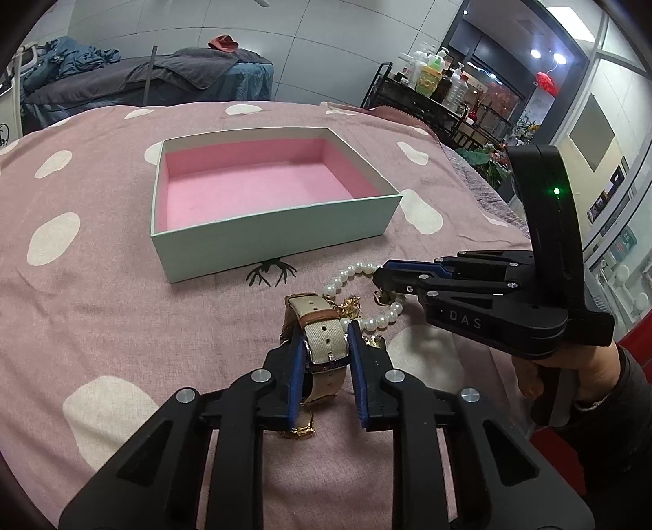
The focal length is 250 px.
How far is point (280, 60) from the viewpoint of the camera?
40.40 inches

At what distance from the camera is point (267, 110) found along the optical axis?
0.398 m

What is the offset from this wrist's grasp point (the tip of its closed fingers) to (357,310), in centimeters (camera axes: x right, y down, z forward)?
(2.4, -0.1, 4.8)

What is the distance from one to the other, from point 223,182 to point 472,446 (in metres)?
0.281

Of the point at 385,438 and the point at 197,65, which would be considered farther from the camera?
the point at 197,65

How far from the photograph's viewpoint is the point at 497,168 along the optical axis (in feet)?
6.258

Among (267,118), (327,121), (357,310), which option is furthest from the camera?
(327,121)

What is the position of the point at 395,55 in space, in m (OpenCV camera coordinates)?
(0.369, -1.100, 0.950)

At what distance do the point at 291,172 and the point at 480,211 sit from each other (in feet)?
1.039

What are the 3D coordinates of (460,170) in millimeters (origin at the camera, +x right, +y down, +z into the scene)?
(327, -224, 514)

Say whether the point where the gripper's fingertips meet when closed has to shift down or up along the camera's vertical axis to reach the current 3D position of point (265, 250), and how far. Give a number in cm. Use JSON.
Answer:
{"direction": "up", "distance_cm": 4.4}

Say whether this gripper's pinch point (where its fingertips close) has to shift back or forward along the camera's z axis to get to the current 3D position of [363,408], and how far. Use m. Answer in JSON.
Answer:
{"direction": "back", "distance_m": 0.062}

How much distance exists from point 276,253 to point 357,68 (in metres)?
1.356

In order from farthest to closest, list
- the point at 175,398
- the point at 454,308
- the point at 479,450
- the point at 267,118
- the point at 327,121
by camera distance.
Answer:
1. the point at 327,121
2. the point at 267,118
3. the point at 454,308
4. the point at 175,398
5. the point at 479,450

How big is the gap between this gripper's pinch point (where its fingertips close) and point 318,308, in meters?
0.020

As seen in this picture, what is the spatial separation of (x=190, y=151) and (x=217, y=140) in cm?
3.2

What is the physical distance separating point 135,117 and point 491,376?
594mm

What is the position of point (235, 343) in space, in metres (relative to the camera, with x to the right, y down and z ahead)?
(-0.055, 0.049, 0.142)

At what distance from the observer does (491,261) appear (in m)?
0.159

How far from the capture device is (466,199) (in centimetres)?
37.1

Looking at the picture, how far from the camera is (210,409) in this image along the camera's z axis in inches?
2.57

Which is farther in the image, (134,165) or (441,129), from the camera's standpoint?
(441,129)

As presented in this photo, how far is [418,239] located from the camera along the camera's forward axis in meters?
0.251

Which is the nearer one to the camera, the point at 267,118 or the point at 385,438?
the point at 385,438

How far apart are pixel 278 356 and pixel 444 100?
1.077 m

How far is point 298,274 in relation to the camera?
188 millimetres

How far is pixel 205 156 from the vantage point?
0.769ft
